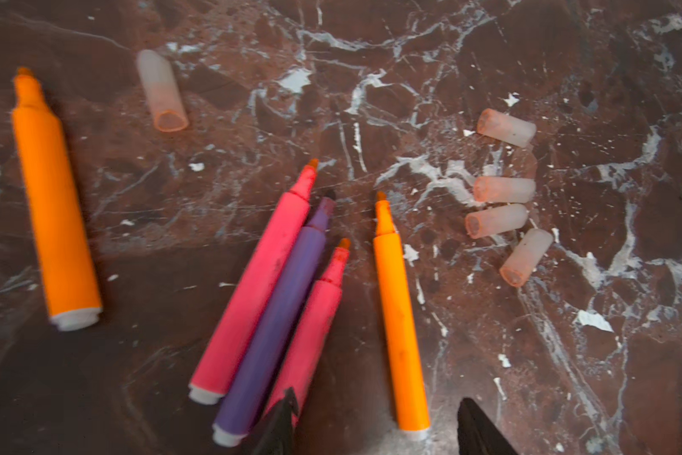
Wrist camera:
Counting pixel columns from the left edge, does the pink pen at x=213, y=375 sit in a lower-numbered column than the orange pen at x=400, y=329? yes
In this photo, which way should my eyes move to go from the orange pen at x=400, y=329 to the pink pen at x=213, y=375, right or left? left
